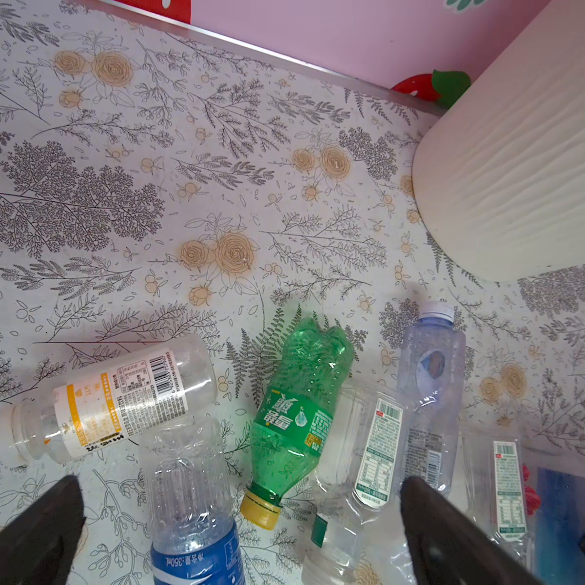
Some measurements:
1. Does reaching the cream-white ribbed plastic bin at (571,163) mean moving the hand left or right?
Right.
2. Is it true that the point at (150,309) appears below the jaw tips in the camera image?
No.
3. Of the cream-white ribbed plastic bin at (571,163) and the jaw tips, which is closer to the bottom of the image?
The jaw tips.
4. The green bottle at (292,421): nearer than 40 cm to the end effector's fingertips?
Yes.
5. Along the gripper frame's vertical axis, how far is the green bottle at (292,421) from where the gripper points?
Down 3.9 in.
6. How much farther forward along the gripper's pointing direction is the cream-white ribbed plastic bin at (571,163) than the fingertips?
8.7 in.
